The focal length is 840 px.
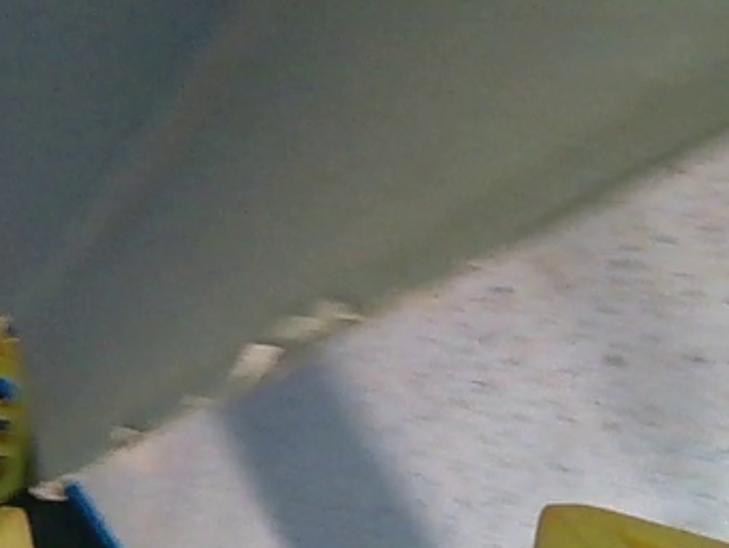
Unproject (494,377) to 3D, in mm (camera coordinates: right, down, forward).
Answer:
(41, 33, 274)

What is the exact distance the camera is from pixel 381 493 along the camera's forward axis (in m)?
0.35

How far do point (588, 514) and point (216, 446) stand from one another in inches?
15.33

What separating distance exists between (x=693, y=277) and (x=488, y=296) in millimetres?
66

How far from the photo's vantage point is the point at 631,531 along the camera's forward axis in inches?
3.44

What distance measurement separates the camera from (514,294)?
0.25m

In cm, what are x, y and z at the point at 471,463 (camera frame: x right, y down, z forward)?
(3.7, 6.6, 30.1)

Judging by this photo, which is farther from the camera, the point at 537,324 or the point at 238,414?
the point at 238,414

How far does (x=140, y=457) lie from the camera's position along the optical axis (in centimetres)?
56.3

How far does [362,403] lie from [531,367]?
9.4 centimetres

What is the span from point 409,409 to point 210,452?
0.19 metres

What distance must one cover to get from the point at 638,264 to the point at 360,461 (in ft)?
0.57

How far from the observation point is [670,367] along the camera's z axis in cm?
22.4

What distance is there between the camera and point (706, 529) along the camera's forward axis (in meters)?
0.24

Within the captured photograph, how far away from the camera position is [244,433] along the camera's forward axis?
42.7 centimetres

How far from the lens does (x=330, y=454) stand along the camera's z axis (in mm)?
370

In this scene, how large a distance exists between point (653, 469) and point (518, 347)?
4.9 centimetres

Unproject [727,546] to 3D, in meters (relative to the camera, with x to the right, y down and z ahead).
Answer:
(0.034, 0.026, 0.084)

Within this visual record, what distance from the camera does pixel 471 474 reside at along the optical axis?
304 millimetres
